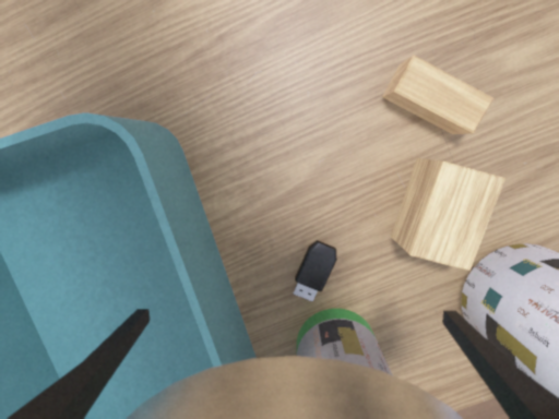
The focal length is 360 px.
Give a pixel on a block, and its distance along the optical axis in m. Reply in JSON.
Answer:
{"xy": [445, 212], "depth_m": 0.193}

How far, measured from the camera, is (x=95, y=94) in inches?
8.88

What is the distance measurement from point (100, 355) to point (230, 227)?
14.9 cm

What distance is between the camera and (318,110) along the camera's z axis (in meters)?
0.225

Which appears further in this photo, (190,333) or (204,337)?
(190,333)

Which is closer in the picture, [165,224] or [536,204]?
[165,224]

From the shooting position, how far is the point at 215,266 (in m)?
0.226

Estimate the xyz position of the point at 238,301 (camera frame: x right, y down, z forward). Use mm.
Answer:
(-28, 64, 250)

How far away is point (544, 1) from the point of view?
0.210m

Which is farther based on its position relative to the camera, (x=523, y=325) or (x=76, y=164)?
(x=76, y=164)

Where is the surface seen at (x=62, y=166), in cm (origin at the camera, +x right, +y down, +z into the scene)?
(-13.9, -2.8, 23.2)

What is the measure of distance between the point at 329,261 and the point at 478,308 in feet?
0.308

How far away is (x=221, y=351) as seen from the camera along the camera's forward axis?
0.626ft

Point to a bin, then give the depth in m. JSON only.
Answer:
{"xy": [107, 261], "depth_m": 0.243}

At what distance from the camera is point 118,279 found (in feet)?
0.805

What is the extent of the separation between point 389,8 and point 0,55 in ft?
0.783

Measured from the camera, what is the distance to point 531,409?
7.3 centimetres

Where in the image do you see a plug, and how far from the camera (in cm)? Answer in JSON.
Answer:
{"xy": [314, 270], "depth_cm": 23.4}

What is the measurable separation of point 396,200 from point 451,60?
0.295 ft

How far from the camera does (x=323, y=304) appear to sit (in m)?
0.249
